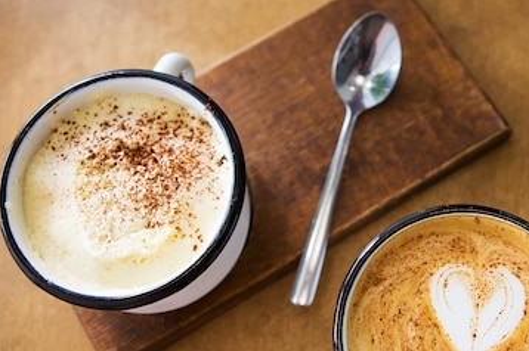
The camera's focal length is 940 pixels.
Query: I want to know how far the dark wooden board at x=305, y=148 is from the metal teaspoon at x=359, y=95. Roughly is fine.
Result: about 35 mm
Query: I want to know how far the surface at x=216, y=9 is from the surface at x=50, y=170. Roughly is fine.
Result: about 137 mm
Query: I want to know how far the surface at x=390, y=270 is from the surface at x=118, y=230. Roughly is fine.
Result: about 110 mm
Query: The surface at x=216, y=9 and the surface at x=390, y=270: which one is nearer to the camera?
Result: the surface at x=390, y=270
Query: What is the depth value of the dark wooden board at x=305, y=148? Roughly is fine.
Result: about 424 mm
